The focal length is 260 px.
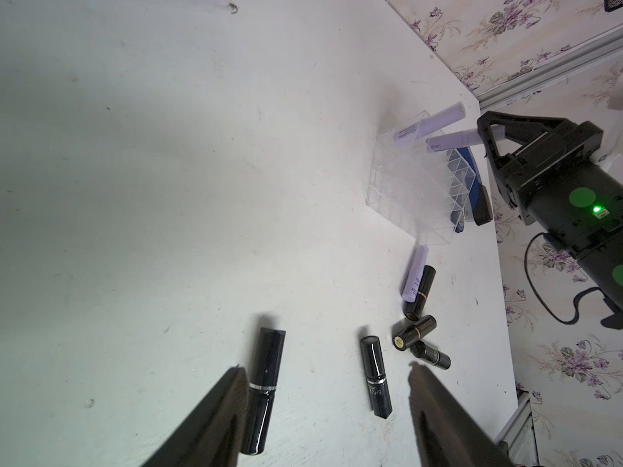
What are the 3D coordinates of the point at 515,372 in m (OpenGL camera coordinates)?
(0.532, -0.340, -0.649)

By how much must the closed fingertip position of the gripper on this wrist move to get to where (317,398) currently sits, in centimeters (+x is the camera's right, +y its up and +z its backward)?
(-0.1, -9.2, -14.6)

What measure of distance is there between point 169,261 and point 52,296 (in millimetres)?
55

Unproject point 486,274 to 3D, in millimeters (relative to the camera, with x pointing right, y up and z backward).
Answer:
(380, -84, -542)

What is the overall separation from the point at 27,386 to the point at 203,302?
0.086m

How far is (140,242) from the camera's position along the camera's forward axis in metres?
0.175

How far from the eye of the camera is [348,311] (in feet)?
0.913

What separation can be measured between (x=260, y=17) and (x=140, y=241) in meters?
0.222

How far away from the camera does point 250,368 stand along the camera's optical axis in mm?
208

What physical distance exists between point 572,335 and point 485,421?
32.9 centimetres

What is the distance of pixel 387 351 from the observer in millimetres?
310

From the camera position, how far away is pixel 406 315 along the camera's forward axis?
33.6cm

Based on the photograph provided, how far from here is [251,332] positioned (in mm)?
212

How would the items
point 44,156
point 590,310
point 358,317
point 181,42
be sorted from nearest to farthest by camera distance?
point 44,156 < point 181,42 < point 358,317 < point 590,310

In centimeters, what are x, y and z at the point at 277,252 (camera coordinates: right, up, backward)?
(-2.9, -1.5, -23.4)

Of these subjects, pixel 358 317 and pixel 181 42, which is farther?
pixel 358 317

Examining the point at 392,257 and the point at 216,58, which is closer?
the point at 216,58

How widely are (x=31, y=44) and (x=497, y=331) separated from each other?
74.3cm

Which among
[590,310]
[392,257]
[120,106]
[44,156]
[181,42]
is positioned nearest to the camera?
[44,156]

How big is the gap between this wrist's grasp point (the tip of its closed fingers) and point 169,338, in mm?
130

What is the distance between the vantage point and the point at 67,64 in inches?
6.43

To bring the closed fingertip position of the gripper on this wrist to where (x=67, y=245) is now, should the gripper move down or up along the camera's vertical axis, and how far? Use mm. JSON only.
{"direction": "up", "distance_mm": 43}

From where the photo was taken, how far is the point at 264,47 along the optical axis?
25.1 cm

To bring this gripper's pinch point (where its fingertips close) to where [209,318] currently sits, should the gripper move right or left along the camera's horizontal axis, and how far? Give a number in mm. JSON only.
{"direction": "left", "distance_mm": 79}

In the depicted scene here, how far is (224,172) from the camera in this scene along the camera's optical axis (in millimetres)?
213

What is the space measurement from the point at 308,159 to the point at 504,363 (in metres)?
0.610

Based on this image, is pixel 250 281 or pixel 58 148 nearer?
pixel 58 148
